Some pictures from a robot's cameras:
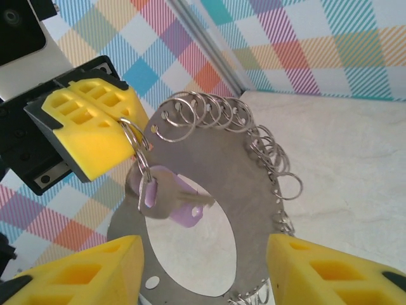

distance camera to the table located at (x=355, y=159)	506 millimeters
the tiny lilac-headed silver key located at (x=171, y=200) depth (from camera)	133 millimeters
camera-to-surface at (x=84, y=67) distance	183 millimeters
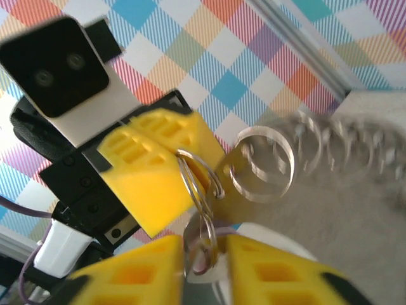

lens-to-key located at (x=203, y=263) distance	91 millimeters
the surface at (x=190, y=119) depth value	113 millimeters
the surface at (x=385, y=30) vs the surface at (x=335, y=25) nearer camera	The surface at (x=385, y=30)
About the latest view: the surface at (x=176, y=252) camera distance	76 millimeters
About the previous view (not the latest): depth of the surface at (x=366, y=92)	583 millimeters
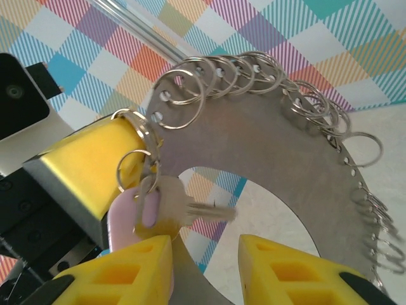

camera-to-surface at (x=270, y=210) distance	682 millimeters
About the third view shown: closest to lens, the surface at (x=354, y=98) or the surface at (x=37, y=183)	The surface at (x=37, y=183)
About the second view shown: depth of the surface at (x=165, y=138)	109 millimeters
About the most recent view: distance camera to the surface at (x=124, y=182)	97 millimeters
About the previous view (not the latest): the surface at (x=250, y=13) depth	719 millimeters
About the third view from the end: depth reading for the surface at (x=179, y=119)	133 millimeters
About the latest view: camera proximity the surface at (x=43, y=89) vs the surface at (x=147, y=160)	The surface at (x=147, y=160)
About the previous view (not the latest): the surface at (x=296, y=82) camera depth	797 millimeters
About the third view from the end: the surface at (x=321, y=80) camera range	652 millimeters
